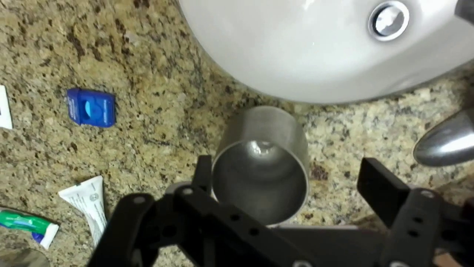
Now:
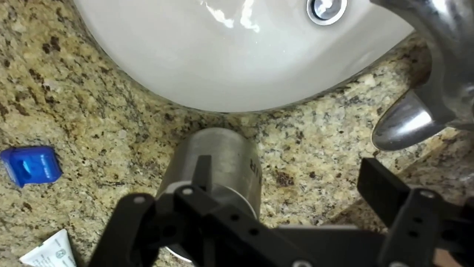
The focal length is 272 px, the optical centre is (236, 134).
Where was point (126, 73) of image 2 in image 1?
[198, 41]
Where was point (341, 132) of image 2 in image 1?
[386, 138]
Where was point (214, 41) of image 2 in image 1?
[289, 29]
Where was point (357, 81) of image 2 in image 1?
[414, 92]
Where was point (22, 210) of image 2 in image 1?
[68, 149]
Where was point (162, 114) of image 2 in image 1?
[223, 85]
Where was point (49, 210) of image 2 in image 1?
[93, 155]
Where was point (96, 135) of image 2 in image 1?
[157, 93]
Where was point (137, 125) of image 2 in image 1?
[197, 92]
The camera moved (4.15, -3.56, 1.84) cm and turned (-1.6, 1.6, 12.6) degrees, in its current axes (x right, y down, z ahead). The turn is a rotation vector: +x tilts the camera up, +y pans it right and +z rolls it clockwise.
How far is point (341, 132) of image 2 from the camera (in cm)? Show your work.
In image 1: (386, 138)
Lens distortion: small
Corrected for the turn = (386, 138) rotated by (1.6, -1.6, -12.6) degrees = (373, 99)
Shift in y = 99 - 132 = -33 px
Pixels from centre = 99 - 134 = -35 px
Depth = (focal length * move down - pixels from centre * move ahead) / shift = (272 * (-3.56) - (-35) * 1.84) / (-33) = (-968.32 - (-64.4)) / (-33) = -903.92 / (-33) = 27.4 cm
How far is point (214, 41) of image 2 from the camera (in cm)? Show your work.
In image 1: (289, 29)
Lens distortion: small
Corrected for the turn = (289, 29) rotated by (1.6, -1.6, -12.6) degrees = (257, 12)
Shift in x = 257 - 214 = 43 px
Pixels from centre = 257 - 236 = 21 px
Depth = (focal length * move right - pixels from centre * move ahead) / shift = (272 * 4.15 - 21 * 1.84) / 43 = (1128.8 - 38.64) / 43 = 1090.16 / 43 = 25.4 cm
